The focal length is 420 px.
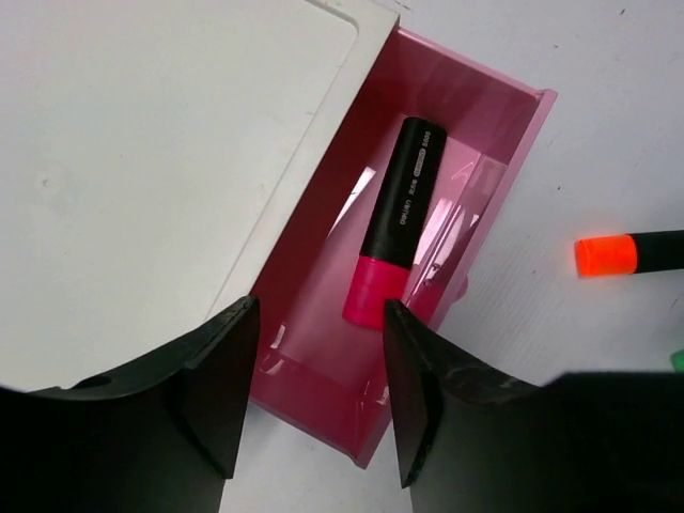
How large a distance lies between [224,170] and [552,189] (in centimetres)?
24.4

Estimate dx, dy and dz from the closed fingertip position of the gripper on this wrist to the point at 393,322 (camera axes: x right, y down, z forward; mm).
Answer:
(22, 1, -30)

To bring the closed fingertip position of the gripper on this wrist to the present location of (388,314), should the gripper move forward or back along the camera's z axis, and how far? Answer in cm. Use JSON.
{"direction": "back", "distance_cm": 2.0}

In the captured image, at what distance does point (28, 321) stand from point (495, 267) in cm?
27.1

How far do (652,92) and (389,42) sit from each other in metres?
0.24

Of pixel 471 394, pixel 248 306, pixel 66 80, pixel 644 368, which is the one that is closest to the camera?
pixel 471 394

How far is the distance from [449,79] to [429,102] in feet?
0.09

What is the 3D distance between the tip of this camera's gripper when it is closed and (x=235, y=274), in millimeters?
32

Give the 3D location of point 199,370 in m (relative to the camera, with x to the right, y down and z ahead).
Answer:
(-0.028, 0.023, 0.088)

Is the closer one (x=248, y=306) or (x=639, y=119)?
(x=248, y=306)

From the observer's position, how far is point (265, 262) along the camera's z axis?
151 millimetres

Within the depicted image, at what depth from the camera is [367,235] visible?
21.1 centimetres

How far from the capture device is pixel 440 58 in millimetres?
161

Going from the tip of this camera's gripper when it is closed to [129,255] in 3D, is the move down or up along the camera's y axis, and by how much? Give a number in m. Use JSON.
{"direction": "up", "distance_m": 0.018}

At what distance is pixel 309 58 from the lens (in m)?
0.15

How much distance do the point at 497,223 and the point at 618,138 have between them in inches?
4.11

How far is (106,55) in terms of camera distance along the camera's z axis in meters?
0.16

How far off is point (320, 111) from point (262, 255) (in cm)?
5.6

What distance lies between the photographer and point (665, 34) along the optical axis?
0.965ft

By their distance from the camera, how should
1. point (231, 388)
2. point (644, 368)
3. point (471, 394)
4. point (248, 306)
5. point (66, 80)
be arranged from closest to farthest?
1. point (471, 394)
2. point (231, 388)
3. point (248, 306)
4. point (66, 80)
5. point (644, 368)

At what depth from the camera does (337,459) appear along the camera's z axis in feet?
1.00

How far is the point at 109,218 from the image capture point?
0.15 meters

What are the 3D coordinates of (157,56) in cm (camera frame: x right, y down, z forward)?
(-6.5, -7.6, 15.4)

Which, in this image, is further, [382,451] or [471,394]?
[382,451]

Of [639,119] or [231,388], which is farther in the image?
[639,119]

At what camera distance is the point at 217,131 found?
15.2 centimetres

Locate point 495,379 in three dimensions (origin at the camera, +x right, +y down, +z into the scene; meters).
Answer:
(0.030, 0.022, 0.076)
